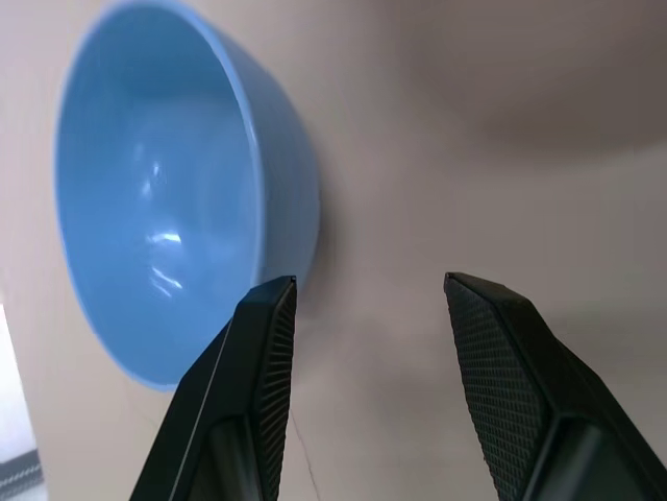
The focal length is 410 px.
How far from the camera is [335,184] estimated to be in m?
0.17

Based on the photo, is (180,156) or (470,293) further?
(180,156)

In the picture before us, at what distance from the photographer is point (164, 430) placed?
60 millimetres

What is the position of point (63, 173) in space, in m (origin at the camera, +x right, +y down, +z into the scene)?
(-0.133, -0.039, 0.200)

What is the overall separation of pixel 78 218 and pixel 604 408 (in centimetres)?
22.5

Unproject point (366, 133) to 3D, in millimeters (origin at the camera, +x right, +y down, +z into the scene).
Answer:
(12, -46, 157)

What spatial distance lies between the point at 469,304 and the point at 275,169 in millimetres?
63

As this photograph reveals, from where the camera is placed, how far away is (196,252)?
0.21 m

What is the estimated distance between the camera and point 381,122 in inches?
5.99

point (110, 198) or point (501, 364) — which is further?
point (110, 198)

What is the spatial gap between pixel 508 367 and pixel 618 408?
0.052ft

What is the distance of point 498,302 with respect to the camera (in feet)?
0.25

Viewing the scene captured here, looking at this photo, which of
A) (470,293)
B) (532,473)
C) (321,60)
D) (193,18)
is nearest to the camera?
(532,473)

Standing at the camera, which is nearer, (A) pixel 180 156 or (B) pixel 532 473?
(B) pixel 532 473

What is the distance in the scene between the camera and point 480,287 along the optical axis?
84 mm

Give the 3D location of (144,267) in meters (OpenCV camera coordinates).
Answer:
(-0.098, 0.008, 0.211)

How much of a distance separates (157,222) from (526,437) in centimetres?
20.1

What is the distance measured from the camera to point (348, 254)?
6.62 inches

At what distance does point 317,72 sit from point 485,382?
138 millimetres

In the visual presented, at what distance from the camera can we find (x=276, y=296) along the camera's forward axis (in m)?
0.08

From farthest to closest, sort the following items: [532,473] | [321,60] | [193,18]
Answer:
[321,60] → [193,18] → [532,473]

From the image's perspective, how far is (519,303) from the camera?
75 mm
